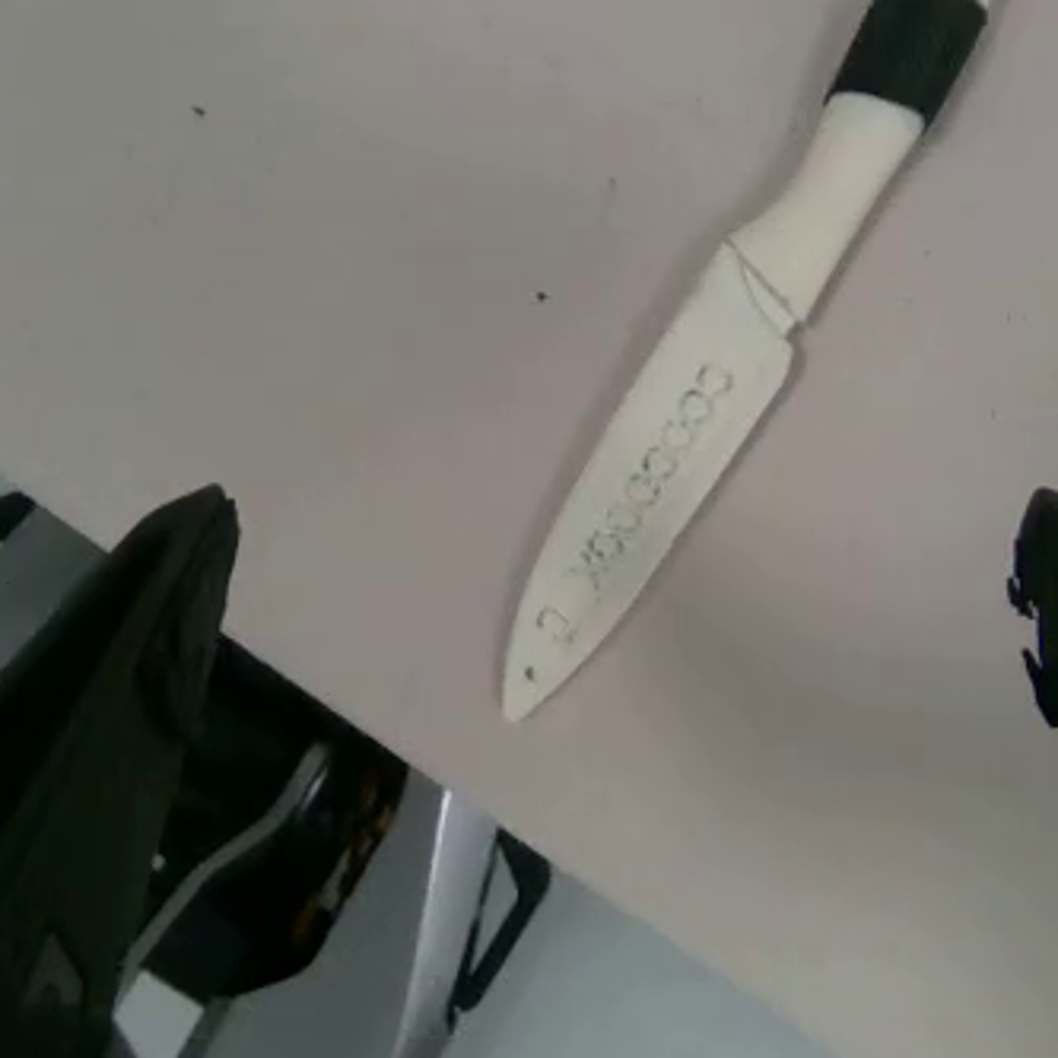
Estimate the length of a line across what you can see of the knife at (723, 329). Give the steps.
Real size ≈ 2.7 cm
Opposite edges: (684, 305), (789, 371)
Size in pixels = √((789 - 684)² + (371 - 305)²) = 124 px
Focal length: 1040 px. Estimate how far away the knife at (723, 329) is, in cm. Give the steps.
Distance = focal length · real size / size in pixels = 1040 · 2.7 / 124 = 22.6 cm
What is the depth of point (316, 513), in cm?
24.7
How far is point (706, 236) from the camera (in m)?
0.235
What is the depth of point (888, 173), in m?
0.223
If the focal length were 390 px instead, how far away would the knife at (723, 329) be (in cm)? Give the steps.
Distance = focal length · real size / size in pixels = 390 · 2.7 / 124 = 8.5 cm
